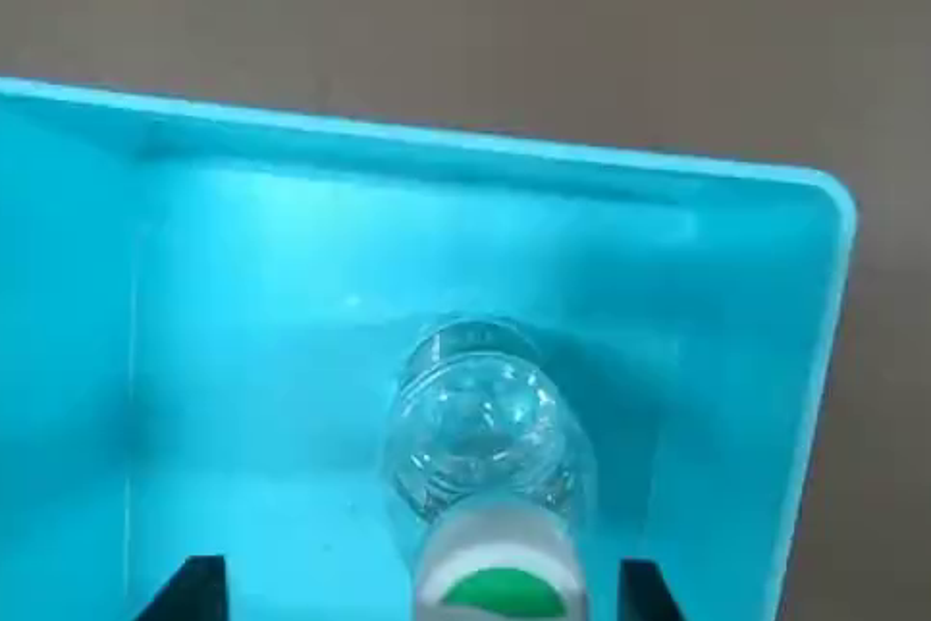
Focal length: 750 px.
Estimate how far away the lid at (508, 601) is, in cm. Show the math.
Physical size ≈ 2.9 cm
Edge pixels: (415, 601), (586, 601)
Size in pixels = 586 - 415 = 171 px
Depth = focal length · physical size / size in pixels = 750 · 2.9 / 171 = 12.7 cm
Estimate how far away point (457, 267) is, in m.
0.30
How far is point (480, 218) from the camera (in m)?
0.29
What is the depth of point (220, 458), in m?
0.31
